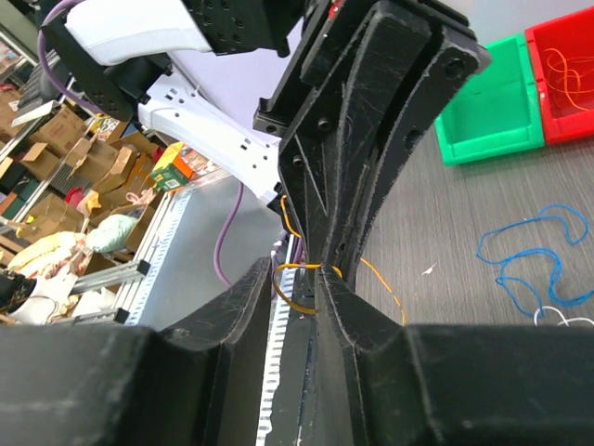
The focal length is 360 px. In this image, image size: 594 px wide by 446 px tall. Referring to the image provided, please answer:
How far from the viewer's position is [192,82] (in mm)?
750

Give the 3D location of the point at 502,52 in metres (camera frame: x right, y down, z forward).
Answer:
(0.297, -0.247, 0.522)

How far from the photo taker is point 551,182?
437 mm

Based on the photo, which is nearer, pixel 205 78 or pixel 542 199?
pixel 542 199

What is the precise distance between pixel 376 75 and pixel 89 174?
120.45 inches

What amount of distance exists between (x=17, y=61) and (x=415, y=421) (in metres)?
4.504

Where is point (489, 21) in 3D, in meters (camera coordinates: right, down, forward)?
(0.304, -0.319, 0.572)

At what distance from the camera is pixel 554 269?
1.234 ft

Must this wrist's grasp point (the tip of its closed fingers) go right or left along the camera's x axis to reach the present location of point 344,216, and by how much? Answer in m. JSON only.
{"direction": "right", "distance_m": 0.024}

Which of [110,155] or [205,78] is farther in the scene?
[110,155]

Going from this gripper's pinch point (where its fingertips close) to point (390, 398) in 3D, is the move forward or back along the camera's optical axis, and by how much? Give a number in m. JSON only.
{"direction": "back", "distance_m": 0.106}

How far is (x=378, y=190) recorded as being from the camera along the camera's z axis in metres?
0.163

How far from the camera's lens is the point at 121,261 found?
2323 millimetres

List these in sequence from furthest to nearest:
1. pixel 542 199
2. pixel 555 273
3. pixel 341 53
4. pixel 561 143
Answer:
1. pixel 561 143
2. pixel 542 199
3. pixel 555 273
4. pixel 341 53

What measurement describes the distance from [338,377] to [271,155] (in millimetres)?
419

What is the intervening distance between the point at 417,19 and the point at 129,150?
3.009 m

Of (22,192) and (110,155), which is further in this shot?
(22,192)

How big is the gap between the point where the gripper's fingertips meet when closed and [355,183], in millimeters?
46

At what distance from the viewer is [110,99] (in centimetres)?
41.3

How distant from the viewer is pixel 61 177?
128.41 inches

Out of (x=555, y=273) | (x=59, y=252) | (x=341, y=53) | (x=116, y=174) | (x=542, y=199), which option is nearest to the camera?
(x=341, y=53)

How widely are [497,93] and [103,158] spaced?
2.798 m

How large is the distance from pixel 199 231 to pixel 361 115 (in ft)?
2.271

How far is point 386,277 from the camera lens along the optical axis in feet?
1.583

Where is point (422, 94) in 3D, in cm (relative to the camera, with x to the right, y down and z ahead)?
(5.1, -5.3, 15.0)

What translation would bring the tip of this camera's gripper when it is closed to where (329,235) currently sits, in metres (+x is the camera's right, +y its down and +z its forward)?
(0.017, -0.012, 0.016)

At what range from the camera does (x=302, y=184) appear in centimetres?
19.8
